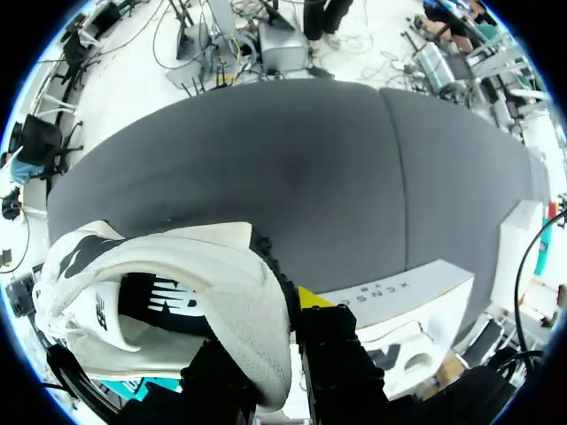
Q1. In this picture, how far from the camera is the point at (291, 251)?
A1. 11.0 inches

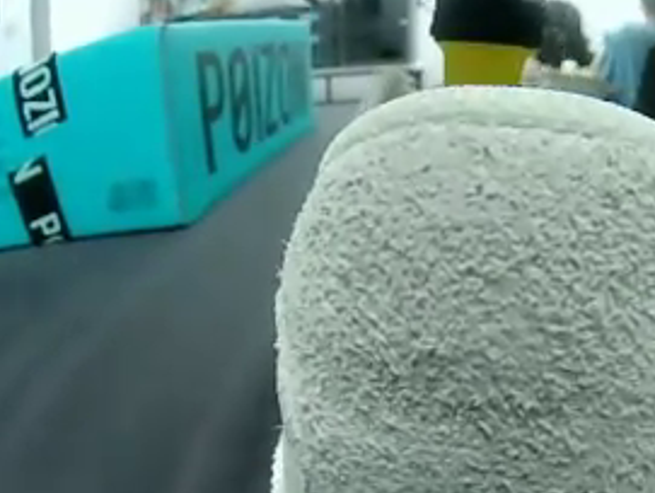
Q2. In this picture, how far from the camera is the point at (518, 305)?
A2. 2.3 inches

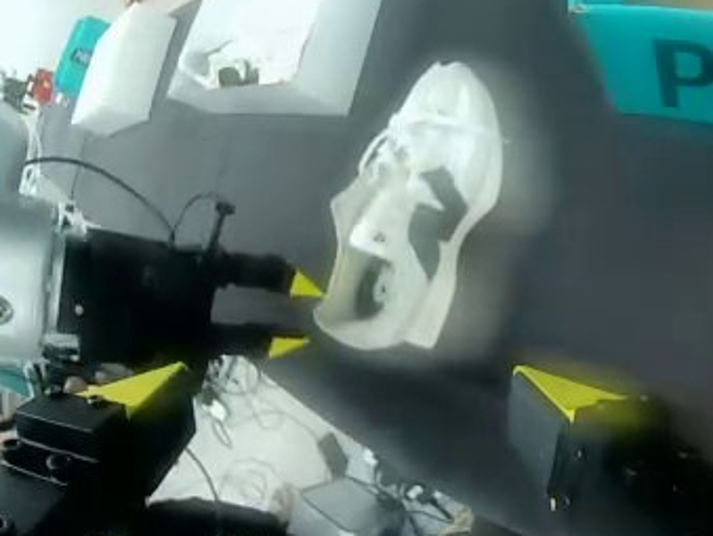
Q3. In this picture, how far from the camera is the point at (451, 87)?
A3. 14.7 inches

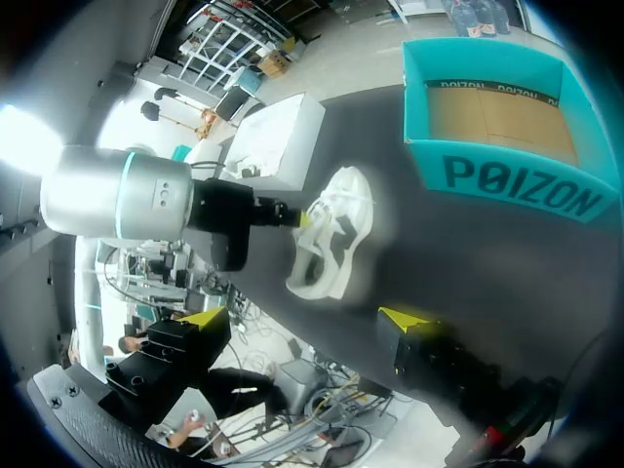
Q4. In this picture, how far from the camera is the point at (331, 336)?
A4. 16.4 inches

